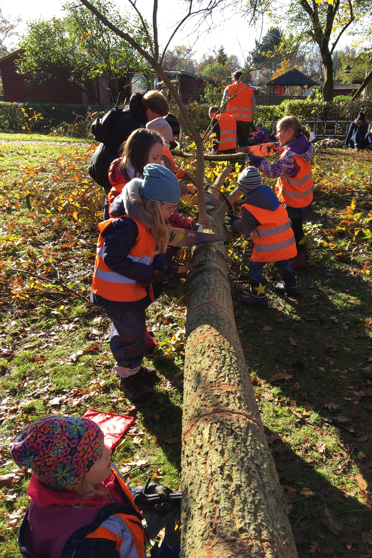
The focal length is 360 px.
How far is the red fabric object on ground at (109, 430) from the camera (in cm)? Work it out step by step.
Edges: (88, 409), (122, 435)
Physical span ~ 30.2 cm
Span in pixels = sqrt((122 - 88)**2 + (435 - 409)**2) = 43 px
Depth = focal length * physical span / span in pixels = 360 * 30.2 / 43 = 252.8 cm
